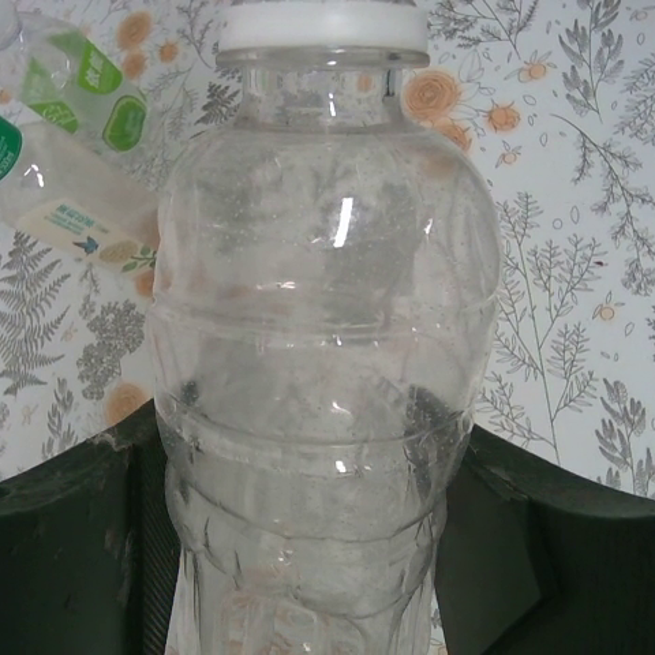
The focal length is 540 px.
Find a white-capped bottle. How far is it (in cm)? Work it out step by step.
Position in the image: (52, 68)
Opposite edges: (24, 103), (79, 30)
Apparent span = √((79 - 24)² + (103 - 30)²) = 91 px
Real span ≈ 6.6 cm
Distance = focal length × real span / apparent span = 540 × 6.6 / 91 = 39.2 cm
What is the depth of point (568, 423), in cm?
30.5
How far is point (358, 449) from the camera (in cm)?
8.3
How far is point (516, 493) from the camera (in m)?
0.08
